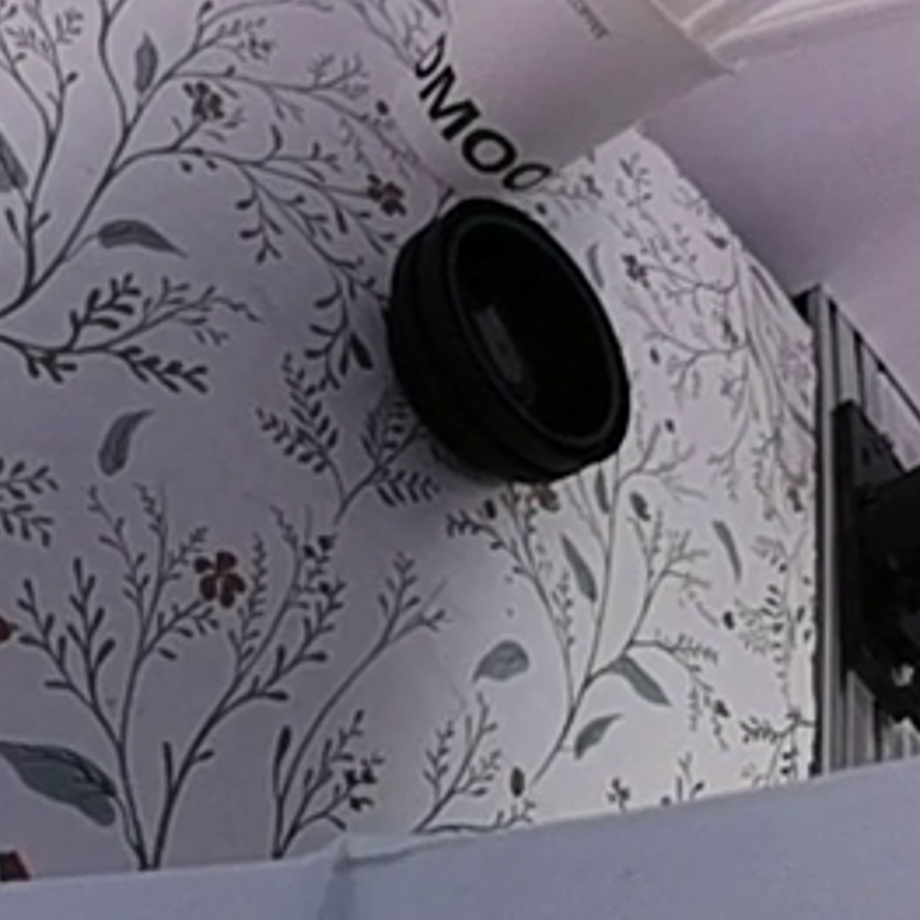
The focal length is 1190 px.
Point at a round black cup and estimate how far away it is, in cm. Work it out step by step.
Position in the image: (540, 334)
Endpoints: (438, 219), (565, 472)
Apparent span = √((565 - 438)² + (472 - 219)²) = 283 px
Physical span ≈ 8.3 cm
Distance = focal length · physical span / apparent span = 1190 · 8.3 / 283 = 34.9 cm
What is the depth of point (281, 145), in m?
0.36
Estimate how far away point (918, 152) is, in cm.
65.7
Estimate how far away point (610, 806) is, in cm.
33.8
